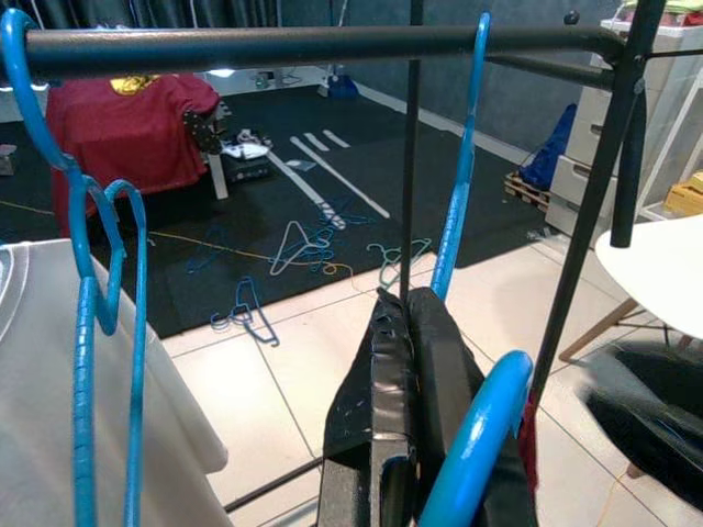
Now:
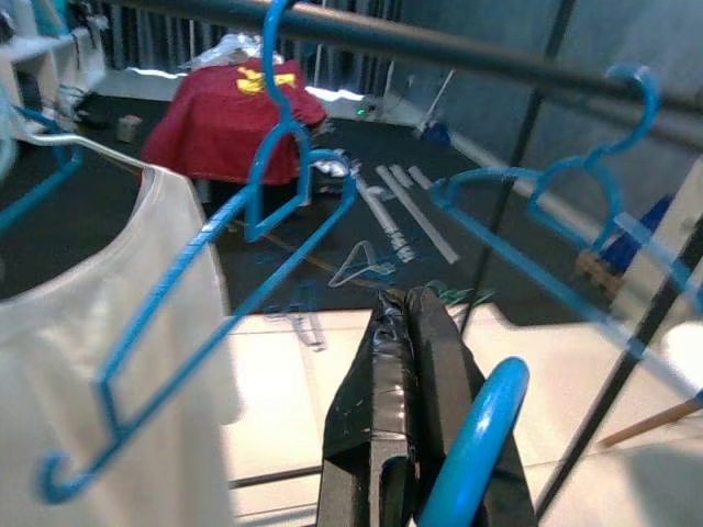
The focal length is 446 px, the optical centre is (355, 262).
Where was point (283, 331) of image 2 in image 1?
[235, 335]
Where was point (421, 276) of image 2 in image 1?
[358, 241]
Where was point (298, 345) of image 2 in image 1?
[255, 345]
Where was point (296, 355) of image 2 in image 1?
[254, 356]
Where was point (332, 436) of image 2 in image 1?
on the gripper
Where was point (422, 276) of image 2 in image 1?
[359, 241]
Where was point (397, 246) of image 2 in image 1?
[330, 214]
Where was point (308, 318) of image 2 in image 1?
[256, 316]
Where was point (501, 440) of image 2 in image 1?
on the gripper
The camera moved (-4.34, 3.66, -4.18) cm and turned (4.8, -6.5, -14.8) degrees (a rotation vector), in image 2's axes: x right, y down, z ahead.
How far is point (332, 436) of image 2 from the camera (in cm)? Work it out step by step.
Match in image 1: it moves with the camera, so can't triangulate
Depth by eye ~ 7.3 cm
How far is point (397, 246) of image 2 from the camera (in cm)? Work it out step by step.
Match in image 1: (330, 214)
Lens distortion: small
With the camera's turn undone = (330, 214) rotated by (-4.8, 6.5, 14.8) degrees = (388, 253)
Parallax in x = 388 - 397 = -9 px, too small to triangulate
Depth by eye ~ 176.1 cm
